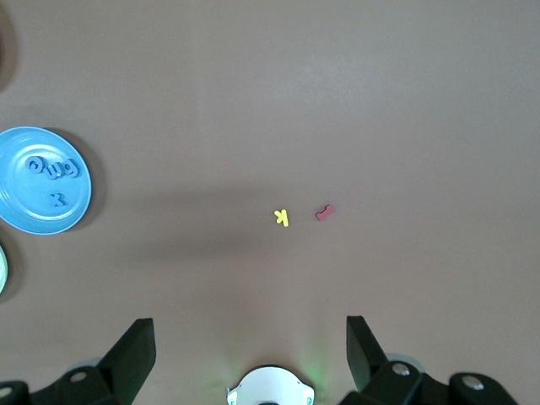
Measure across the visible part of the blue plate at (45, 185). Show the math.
True span ≈ 19.3 cm
Edges: (45, 130), (45, 234)
Span in the image = 234 − 130 = 104 px
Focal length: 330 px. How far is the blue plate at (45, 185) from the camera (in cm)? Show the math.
Depth = focal length × true span ÷ span in the image = 330 × 19.3 ÷ 104 = 61.2 cm
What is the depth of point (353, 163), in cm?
60.1
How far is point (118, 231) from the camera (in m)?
0.63
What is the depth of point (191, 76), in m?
0.57
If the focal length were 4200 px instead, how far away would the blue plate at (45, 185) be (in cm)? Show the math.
Depth = focal length × true span ÷ span in the image = 4200 × 19.3 ÷ 104 = 779.4 cm
